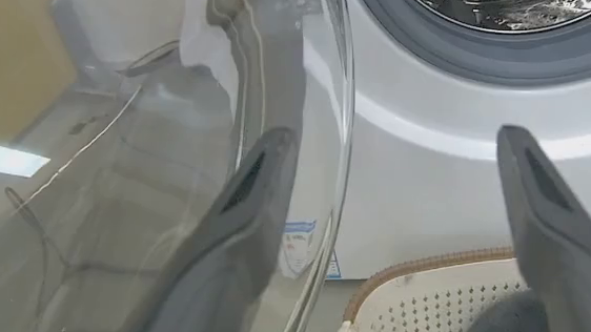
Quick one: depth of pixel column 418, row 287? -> The camera is 546 millimetres from pixel column 418, row 287.
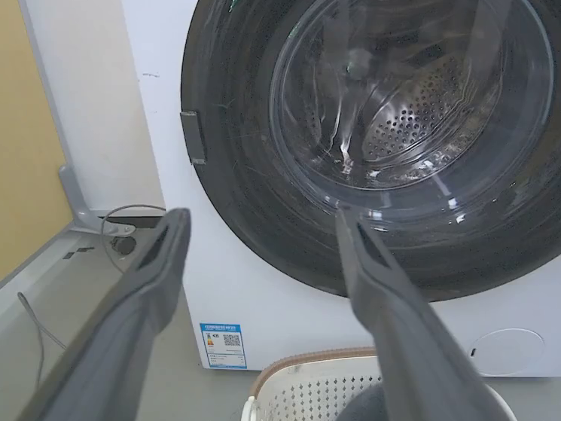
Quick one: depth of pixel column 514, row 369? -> The camera is 606 millimetres from pixel column 514, row 369.
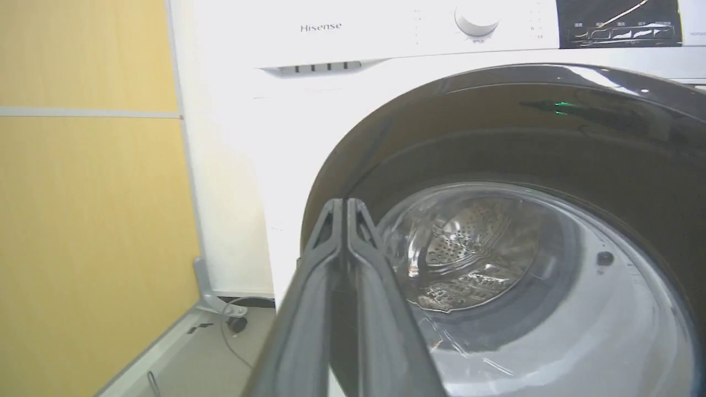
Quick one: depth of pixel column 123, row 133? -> The camera is 740 millimetres from pixel column 123, row 133.
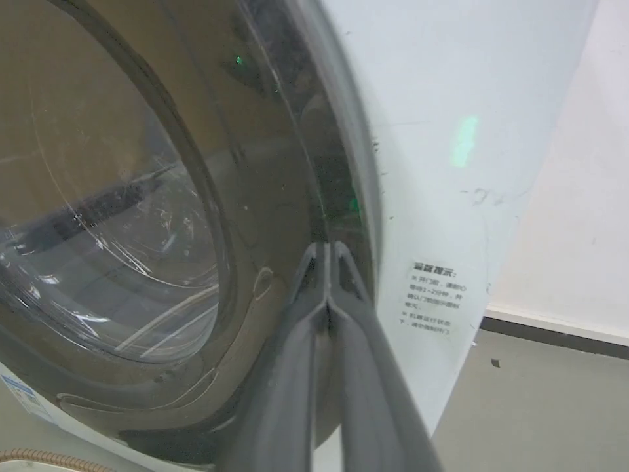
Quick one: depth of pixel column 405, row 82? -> The camera is 141 millimetres from pixel column 405, row 82.
